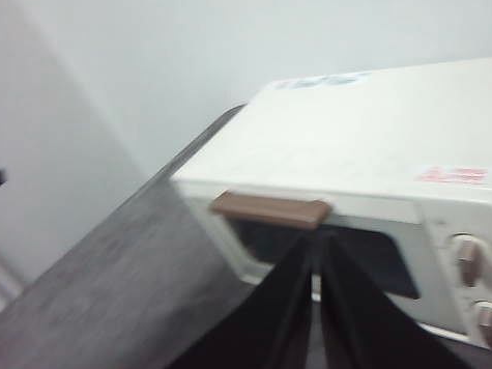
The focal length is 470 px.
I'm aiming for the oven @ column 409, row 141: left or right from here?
That's right.
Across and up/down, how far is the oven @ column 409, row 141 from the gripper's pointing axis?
Go 8.0 centimetres to the right and 7.2 centimetres down.
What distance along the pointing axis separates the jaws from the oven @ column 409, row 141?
About 26.0 centimetres along the axis.
